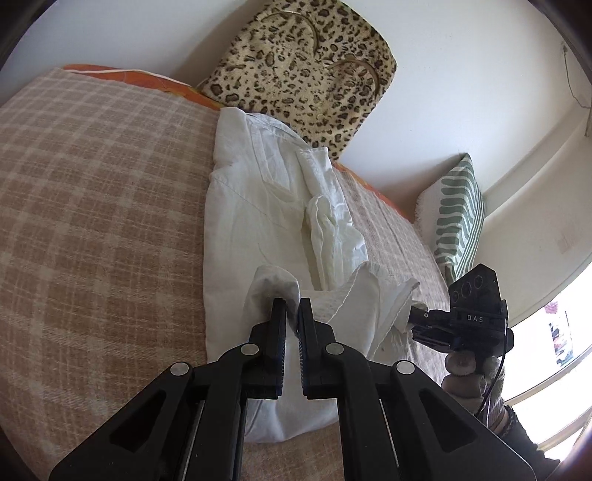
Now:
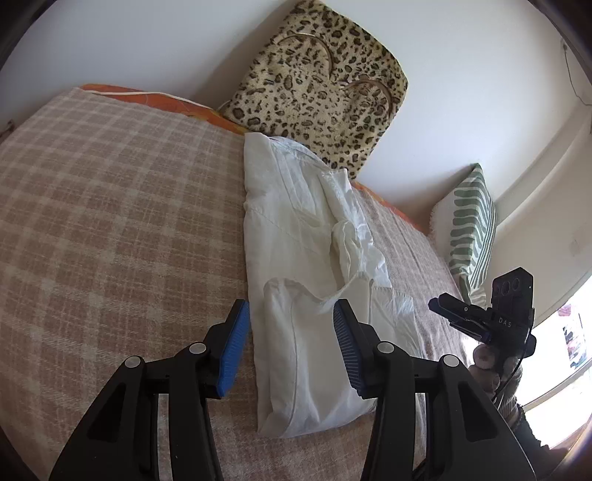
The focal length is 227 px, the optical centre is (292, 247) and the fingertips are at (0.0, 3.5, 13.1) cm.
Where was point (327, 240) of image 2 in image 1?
[298, 216]
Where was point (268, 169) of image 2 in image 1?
[239, 141]
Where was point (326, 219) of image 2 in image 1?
[300, 195]
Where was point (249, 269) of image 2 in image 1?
[206, 241]
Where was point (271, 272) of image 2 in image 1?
[231, 245]
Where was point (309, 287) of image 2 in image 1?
[276, 264]
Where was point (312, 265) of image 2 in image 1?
[280, 240]
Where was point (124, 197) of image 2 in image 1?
[86, 168]
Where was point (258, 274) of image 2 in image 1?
[216, 246]
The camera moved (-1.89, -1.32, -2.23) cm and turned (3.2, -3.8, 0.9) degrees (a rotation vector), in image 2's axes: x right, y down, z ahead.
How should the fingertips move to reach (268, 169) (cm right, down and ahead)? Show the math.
In image 1: (239, 141)
Lens distortion: too large to triangulate
Estimated depth ≈ 29.6 cm
Right of the camera ≈ -3.3 cm
Down from the camera ≈ -10.6 cm
Offset = (right, down, depth) − fingertips = (-3.3, -10.6, 29.6) − (0.0, 3.5, 13.1) = (-3.3, -14.1, 16.5) cm
Between the fingers? no
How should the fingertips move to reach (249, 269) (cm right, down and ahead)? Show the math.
In image 1: (206, 241)
Lens distortion: too large to triangulate
Estimated depth ≈ 19.9 cm
Right of the camera = (x − centre x) × depth / focal length = (249 − 292) × 19.9 / 227 = -3.8 cm
Down from the camera = (y − centre y) × depth / focal length = (269 − 247) × 19.9 / 227 = 1.9 cm
Offset = (right, down, depth) − fingertips = (-3.8, 1.9, 19.9) − (0.0, 3.5, 13.1) = (-3.8, -1.6, 6.8) cm
Between the fingers? no
